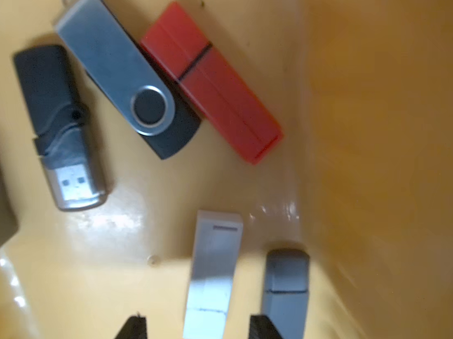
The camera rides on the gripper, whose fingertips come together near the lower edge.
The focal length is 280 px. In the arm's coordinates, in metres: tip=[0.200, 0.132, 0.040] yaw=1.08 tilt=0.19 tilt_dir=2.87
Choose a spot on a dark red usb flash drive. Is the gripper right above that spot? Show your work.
Dark red usb flash drive: pixel (175, 43)
Where the gripper would land: (189, 289)
Offset right in the image ≈ -0.006 m
Offset up in the image ≈ 0.089 m
Image right, in the arm's axes = (cos(yaw), sin(yaw)) = (cos(1.08), sin(1.08)) = (0.471, 0.882)
Image up, in the arm's axes = (-sin(yaw), cos(yaw)) = (-0.882, 0.471)
Move = offset right × image right + offset up × image up = -0.006 × (0.471, 0.882) + 0.089 × (-0.882, 0.471) = (-0.081, 0.037) m
Target = tip + move = (0.200, 0.132) + (-0.081, 0.037) = (0.119, 0.169) m
Distance to move = √((-0.081)² + 0.037²) = 0.089 m
Lined up (within 0.02 m)? 0.089 ≥ 0.02, so no
